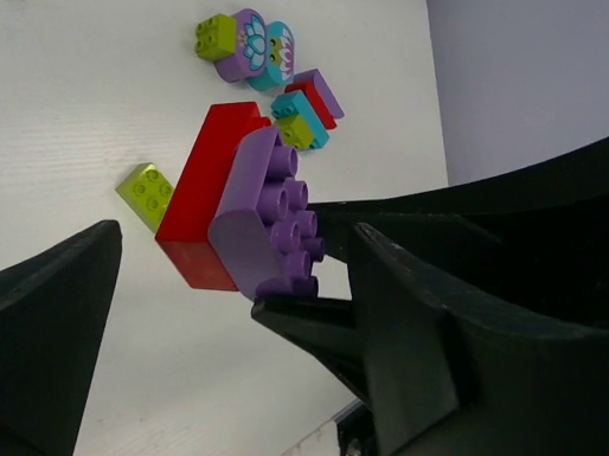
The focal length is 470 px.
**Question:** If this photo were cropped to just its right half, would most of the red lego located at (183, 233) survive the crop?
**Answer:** no

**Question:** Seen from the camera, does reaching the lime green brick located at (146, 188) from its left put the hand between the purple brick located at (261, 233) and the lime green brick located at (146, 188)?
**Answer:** no

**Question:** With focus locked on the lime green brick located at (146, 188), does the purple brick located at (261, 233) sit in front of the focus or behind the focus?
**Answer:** in front of the focus

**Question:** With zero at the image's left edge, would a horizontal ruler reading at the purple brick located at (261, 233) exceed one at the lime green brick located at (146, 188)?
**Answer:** yes

